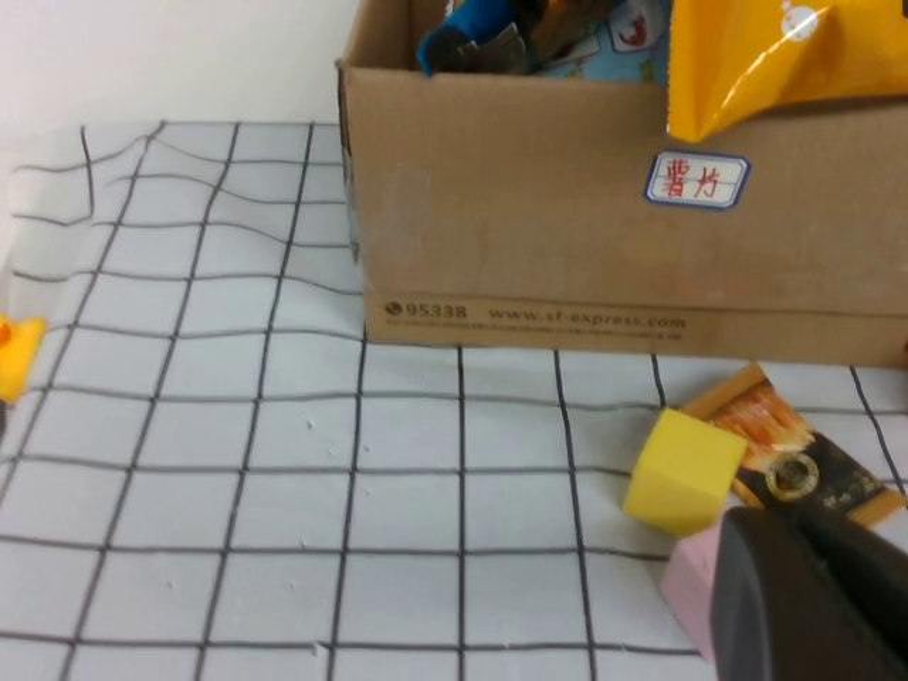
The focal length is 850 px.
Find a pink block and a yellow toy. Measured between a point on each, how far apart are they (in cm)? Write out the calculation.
Pink block: at (685, 588), depth ~ 32.4 cm
Yellow toy: at (688, 461), depth ~ 34.6 cm
Offset across the image ~ 4.5 cm
Depth offset = 34.6 - 32.4 = 2.2 cm
Straight-line distance = sqrt(offset across the image**2 + depth offset**2) = sqrt(4.5**2 + 2.2**2) = 5.0 cm
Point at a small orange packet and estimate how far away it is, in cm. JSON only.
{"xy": [745, 57], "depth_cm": 26.7}
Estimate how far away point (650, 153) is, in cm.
33.9
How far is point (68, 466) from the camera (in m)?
0.39
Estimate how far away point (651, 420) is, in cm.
40.6
